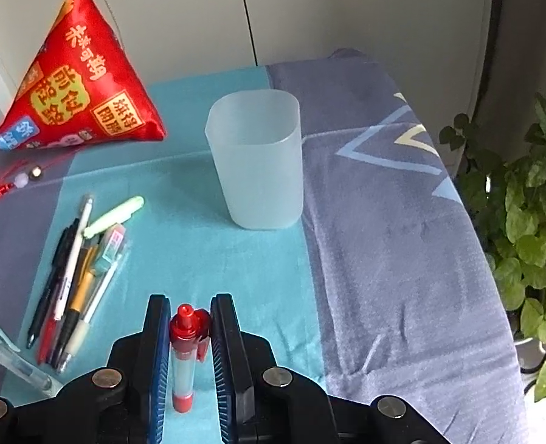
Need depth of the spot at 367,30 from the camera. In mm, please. about 660 millimetres
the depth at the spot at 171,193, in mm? about 353 millimetres
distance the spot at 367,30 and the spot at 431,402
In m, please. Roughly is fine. about 0.67 metres
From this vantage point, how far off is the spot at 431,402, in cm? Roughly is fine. about 21 centimetres
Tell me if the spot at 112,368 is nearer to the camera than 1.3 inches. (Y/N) N
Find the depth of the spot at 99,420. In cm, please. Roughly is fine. about 6 centimetres
